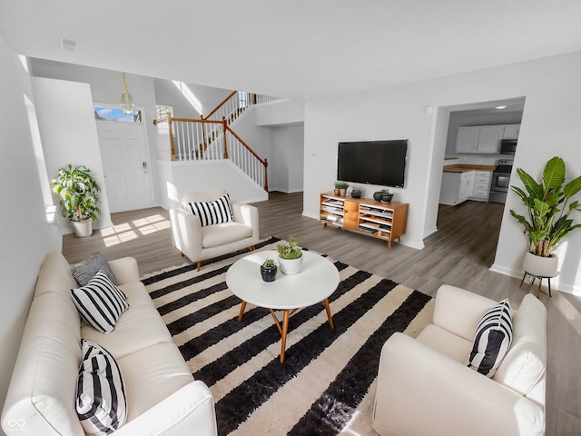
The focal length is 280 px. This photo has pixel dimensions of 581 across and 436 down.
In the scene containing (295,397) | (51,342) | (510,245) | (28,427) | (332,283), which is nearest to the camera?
(28,427)

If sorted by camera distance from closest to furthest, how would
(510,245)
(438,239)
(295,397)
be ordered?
1. (295,397)
2. (510,245)
3. (438,239)

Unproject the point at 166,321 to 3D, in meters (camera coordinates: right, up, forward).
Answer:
(-1.07, -0.89, 2.39)

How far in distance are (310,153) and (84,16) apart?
3963 millimetres

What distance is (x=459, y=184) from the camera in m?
6.58

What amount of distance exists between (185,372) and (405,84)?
423cm

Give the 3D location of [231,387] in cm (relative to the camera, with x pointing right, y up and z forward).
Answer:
(-38, -108, 176)

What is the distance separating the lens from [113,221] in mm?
5488

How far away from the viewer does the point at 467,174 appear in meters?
6.85

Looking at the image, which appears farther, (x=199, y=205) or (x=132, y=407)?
(x=199, y=205)

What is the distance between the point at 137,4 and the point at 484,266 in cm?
435

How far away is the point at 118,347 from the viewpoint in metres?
1.54

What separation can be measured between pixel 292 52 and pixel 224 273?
2.46 m

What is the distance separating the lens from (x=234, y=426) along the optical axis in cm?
151

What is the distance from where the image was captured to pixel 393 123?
413 cm

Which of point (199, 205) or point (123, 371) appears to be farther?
point (199, 205)

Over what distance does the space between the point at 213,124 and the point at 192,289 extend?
5545 mm

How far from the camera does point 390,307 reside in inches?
102

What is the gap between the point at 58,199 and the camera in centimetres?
460

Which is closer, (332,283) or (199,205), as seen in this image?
(332,283)

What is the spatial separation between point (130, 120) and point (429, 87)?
5.91m

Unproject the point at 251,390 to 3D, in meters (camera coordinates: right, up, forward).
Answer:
(-0.24, -1.08, 1.74)

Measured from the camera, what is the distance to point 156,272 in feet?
10.8
